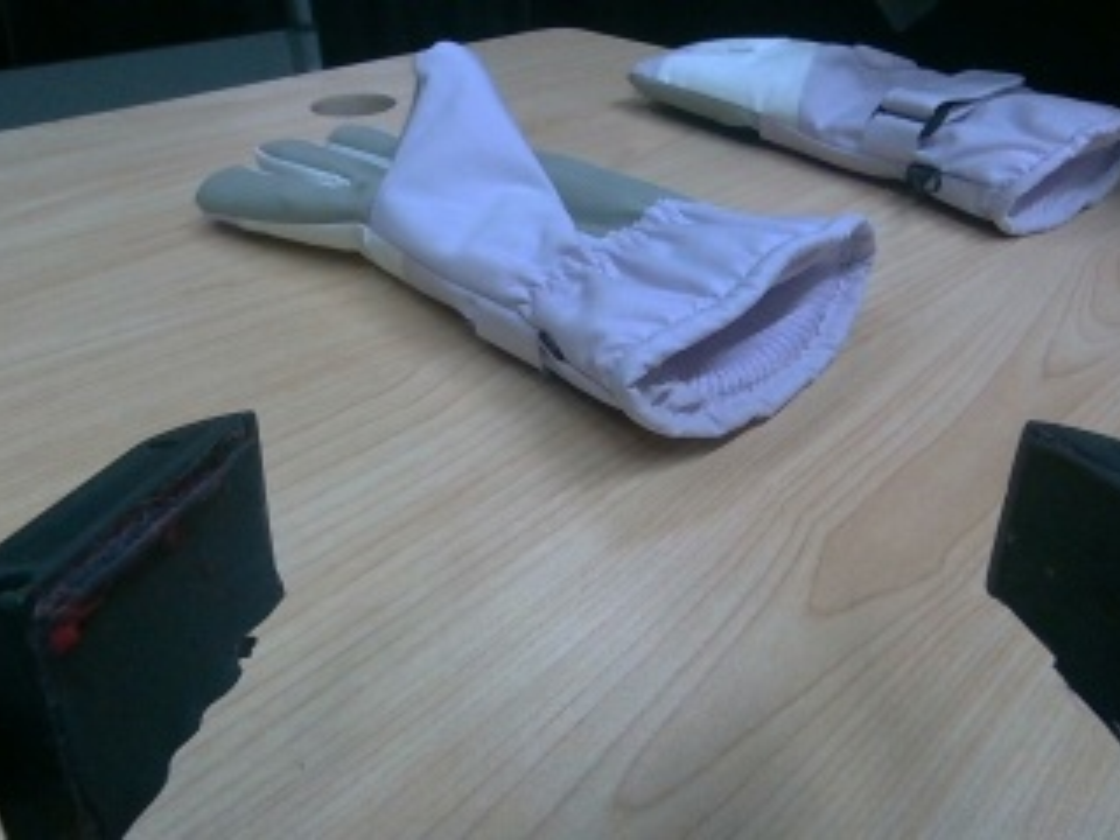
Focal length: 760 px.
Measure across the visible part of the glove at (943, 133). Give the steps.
Real size ≈ 21.7 cm
Edges: (670, 53), (1113, 184)
Size in pixels = sqrt((1113 - 670)^2 + (184 - 53)^2) = 462 px
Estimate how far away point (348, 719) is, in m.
0.138
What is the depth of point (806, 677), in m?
0.146
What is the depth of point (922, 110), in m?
0.331
